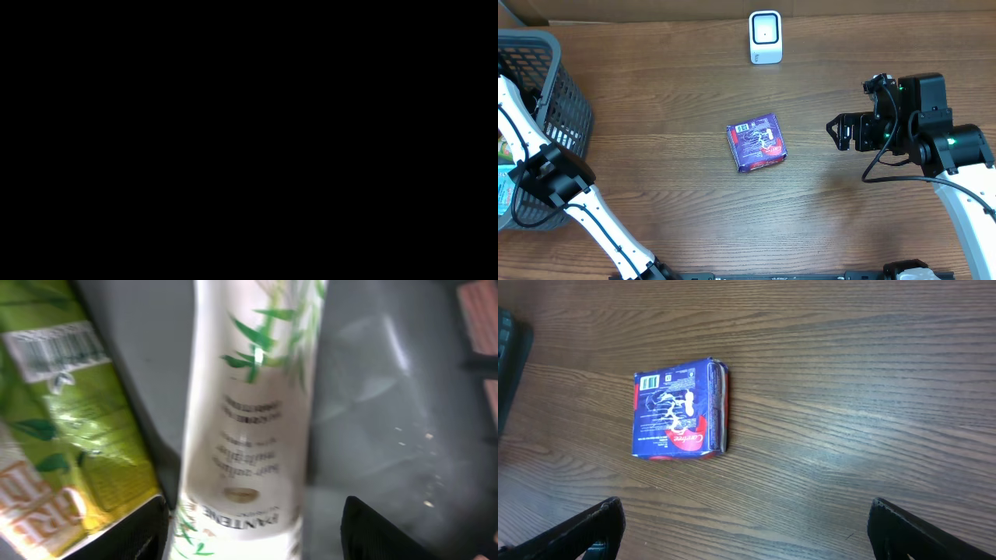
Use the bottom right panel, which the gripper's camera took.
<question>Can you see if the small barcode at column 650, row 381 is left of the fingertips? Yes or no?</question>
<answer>yes</answer>
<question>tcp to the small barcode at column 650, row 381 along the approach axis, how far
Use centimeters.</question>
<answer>25.5 cm</answer>
